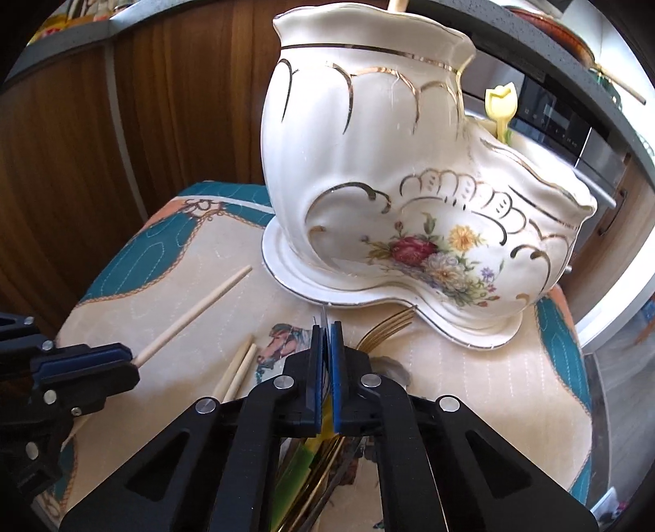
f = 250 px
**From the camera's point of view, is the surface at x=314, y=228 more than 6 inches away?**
no

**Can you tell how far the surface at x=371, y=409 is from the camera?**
~2.7 inches

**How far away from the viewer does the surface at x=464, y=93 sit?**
~9.9 inches

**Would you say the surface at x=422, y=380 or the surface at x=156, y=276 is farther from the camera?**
the surface at x=156, y=276

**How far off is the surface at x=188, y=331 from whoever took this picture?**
~5.3 inches

